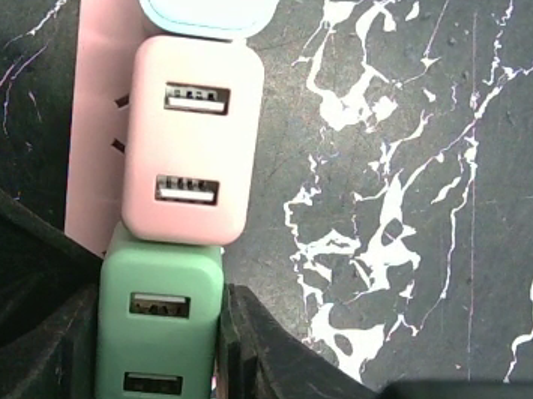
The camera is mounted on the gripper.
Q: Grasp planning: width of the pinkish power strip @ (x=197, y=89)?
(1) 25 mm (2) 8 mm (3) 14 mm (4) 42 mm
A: (1) 25 mm
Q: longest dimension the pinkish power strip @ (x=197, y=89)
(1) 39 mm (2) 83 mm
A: (1) 39 mm
